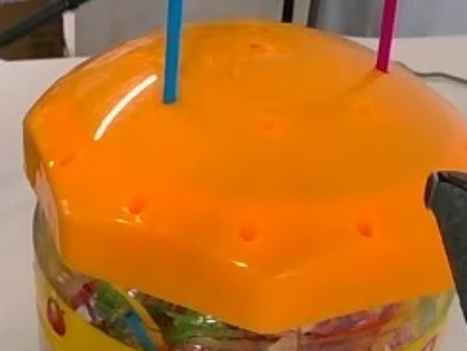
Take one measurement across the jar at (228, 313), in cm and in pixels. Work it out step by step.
Real span ≈ 12.6 cm
Opposite edges: (39, 313), (446, 313)
Span in pixels = 446 - 39 = 407 px
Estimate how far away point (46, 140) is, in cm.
22.6
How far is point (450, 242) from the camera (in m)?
0.099
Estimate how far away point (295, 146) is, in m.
0.199
